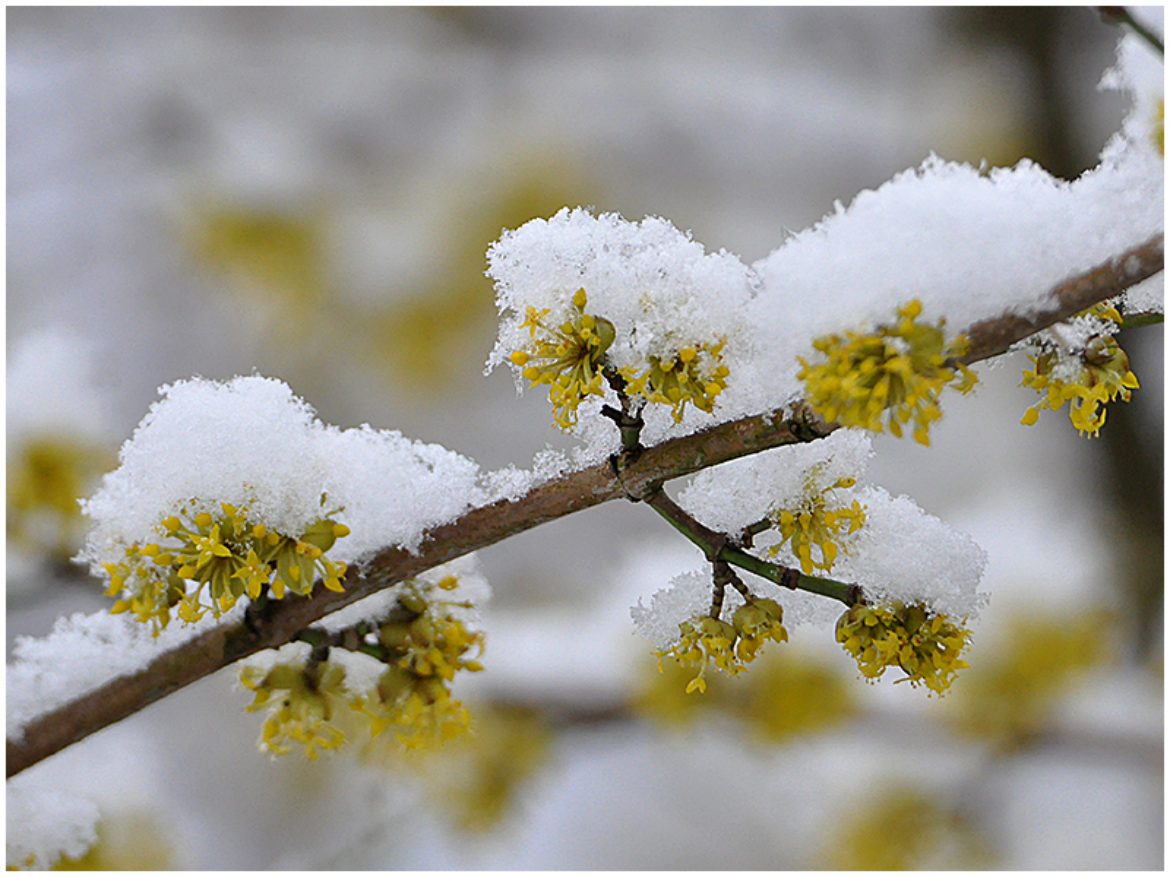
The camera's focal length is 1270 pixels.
Question: Looking at the green stem seen at column 743, row 557, how wide is it?
Answer: 2 mm.

Question: Sanity check: how long is the yellow flower seen at column 218, row 564 really?
Answer: 28 mm.

Question: What distance separates the green stem seen at column 743, row 557 from the camera?
Answer: 148 mm.

Question: Need to know how long the green stem seen at column 743, row 557 is before moving on.
Answer: 27 mm.

Question: What's the distance from my viewpoint to the yellow flower seen at column 218, row 564?
Answer: 146 mm.

